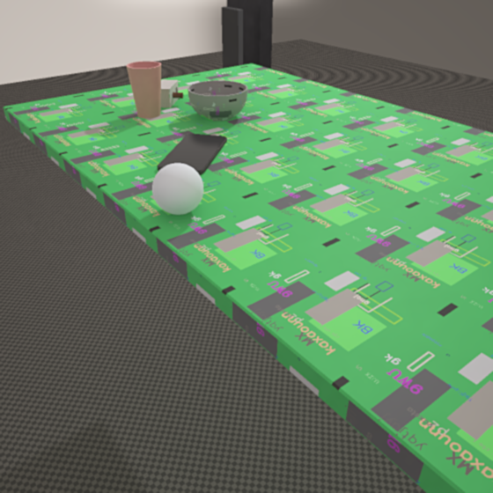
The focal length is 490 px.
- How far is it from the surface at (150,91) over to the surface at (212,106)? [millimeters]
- 132 mm.
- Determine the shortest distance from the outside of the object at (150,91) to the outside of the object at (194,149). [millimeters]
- 139 mm.
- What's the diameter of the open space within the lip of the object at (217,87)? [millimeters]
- 113 mm.
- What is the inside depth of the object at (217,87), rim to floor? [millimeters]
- 50 mm.
